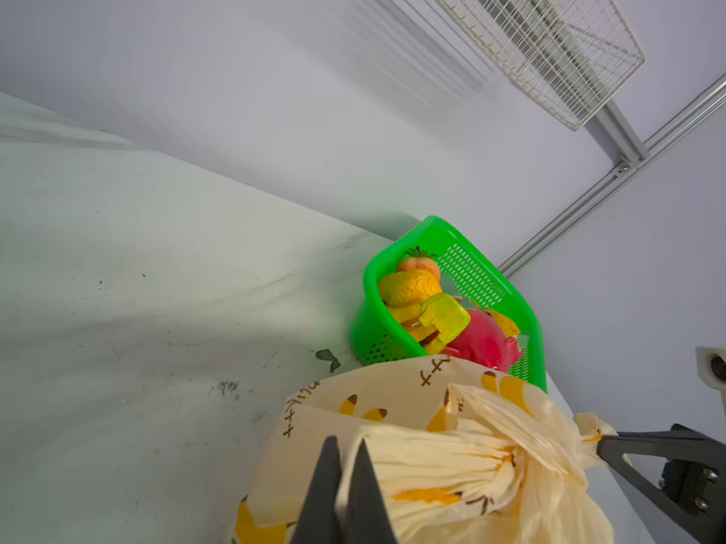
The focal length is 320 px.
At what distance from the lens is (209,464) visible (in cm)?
23.9

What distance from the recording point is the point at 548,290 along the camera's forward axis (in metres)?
0.826

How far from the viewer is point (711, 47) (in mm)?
587

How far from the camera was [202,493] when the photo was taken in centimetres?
22.5

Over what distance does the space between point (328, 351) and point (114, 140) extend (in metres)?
0.359

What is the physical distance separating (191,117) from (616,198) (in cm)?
86.4

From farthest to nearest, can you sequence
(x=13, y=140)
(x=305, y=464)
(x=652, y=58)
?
(x=652, y=58) > (x=13, y=140) > (x=305, y=464)

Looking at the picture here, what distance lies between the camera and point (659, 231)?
2.251ft

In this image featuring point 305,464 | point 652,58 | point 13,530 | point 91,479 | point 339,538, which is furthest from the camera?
point 652,58

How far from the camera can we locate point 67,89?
359 millimetres

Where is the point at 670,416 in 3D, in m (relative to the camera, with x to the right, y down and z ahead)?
(0.563, 0.249, 0.623)

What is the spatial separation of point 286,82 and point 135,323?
334mm

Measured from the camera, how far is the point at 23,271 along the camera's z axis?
0.241 metres

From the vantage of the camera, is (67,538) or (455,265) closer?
(67,538)

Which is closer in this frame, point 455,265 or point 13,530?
point 13,530

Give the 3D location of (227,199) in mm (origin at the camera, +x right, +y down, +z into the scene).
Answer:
(-190, -95, 441)

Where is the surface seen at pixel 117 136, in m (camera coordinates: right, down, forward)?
(-0.312, -0.161, 0.393)

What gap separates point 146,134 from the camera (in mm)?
417

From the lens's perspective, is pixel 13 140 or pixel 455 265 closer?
pixel 13 140

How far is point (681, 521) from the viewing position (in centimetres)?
24.8

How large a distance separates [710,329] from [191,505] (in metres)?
0.835

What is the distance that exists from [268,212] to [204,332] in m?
0.225

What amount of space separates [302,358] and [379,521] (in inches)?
11.81
